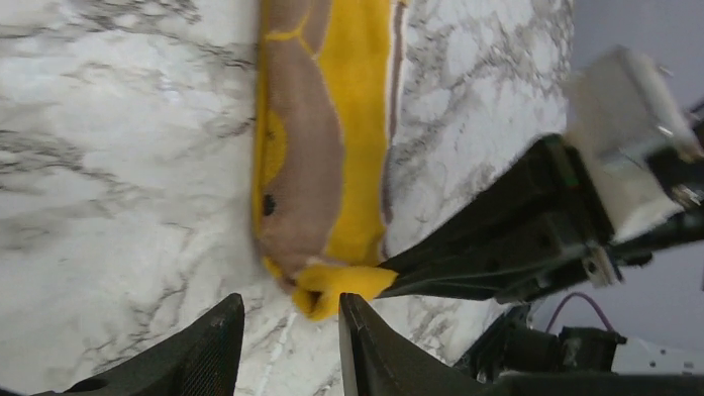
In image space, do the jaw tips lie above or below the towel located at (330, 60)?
In the frame, the jaw tips are below the towel located at (330, 60).
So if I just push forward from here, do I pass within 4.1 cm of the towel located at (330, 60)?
Yes
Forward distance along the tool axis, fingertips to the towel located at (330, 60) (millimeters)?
Still 176 mm.
